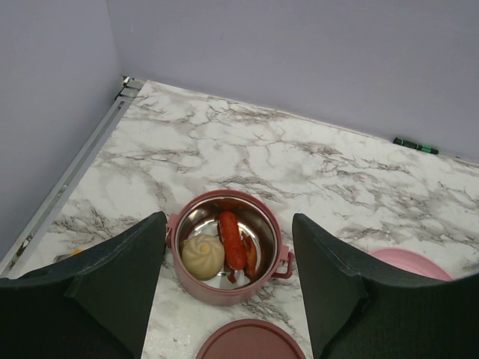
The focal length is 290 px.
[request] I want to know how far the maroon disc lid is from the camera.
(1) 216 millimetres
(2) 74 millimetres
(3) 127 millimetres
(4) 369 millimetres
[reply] 4
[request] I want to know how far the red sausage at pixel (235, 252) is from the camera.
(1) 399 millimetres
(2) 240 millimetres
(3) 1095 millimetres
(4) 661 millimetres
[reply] 1
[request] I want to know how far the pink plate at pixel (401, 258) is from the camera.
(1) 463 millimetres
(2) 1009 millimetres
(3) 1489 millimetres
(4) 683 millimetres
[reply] 1
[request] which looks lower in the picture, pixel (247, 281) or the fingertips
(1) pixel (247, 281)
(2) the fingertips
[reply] 1
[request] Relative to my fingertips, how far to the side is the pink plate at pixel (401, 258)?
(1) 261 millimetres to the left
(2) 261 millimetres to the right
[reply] 2
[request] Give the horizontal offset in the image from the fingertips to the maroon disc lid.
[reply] 13 millimetres to the right.
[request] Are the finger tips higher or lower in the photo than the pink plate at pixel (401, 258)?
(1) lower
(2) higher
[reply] 2
